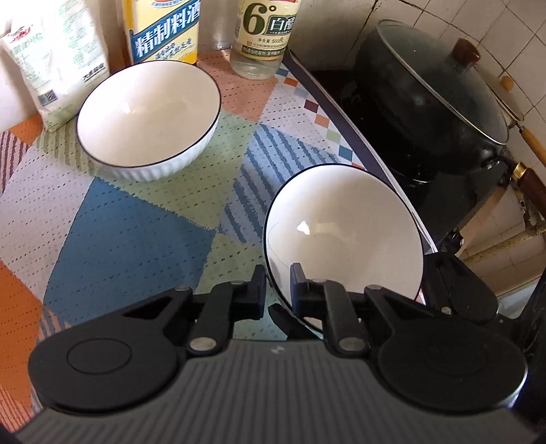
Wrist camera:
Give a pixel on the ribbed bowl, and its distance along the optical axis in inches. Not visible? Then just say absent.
column 148, row 118, 7.7 inches
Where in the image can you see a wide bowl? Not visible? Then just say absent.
column 345, row 232
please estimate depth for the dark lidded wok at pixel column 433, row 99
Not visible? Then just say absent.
8.3 inches, roughly.
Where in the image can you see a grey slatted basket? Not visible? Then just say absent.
absent
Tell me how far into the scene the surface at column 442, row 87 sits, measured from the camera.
That's 9.0 inches.
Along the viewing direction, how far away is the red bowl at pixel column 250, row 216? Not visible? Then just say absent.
absent
